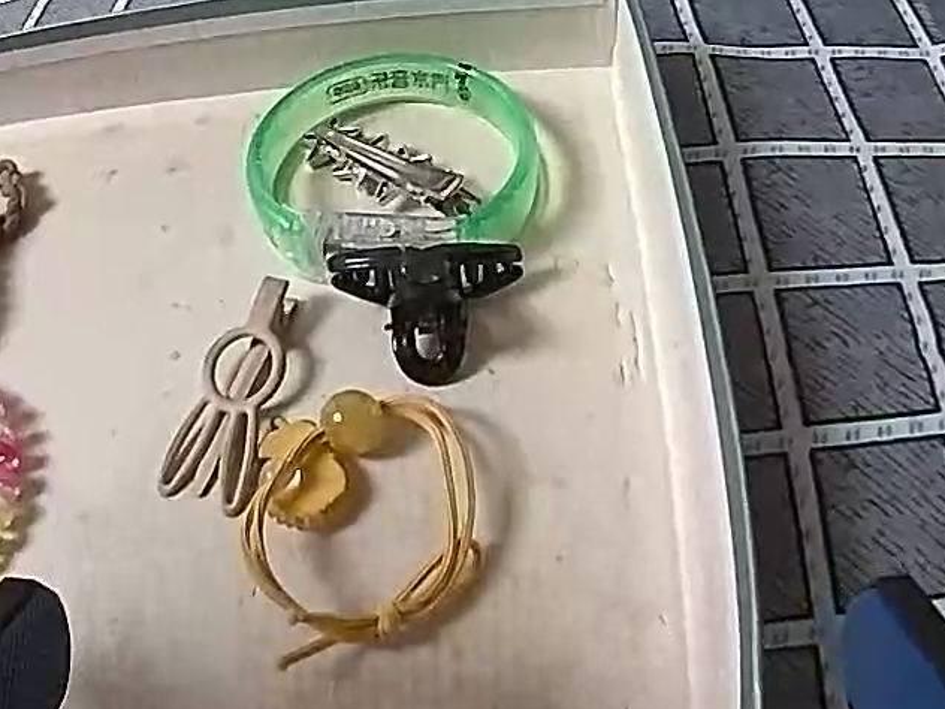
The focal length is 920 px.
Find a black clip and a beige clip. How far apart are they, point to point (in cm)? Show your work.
Black clip: at (422, 286), depth: about 20.2 cm
Beige clip: at (216, 449), depth: about 19.7 cm
Offset across the image: about 5.8 cm
Depth offset = 20.2 - 19.7 = 0.5 cm
Straight-line distance = sqrt(offset across the image^2 + depth offset^2) = sqrt(5.8^2 + 0.5^2) = 5.8 cm
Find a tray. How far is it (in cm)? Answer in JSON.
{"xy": [580, 705], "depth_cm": 16.2}
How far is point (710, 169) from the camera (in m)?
0.235
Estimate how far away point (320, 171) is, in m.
0.240
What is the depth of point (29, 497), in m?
0.195
